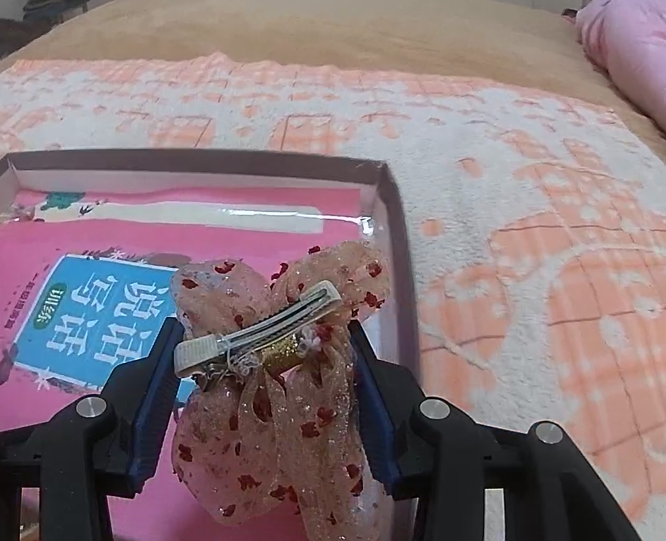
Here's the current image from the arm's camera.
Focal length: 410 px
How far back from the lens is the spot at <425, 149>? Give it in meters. Roughly 0.326 meters.
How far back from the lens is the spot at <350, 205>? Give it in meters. Roughly 0.266 meters.
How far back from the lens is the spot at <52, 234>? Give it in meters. Roughly 0.232 meters.
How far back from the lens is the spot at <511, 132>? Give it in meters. Roughly 0.372 meters.
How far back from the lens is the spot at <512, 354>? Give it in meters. Roughly 0.196 meters.
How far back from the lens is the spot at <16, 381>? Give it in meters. Roughly 0.157 meters.
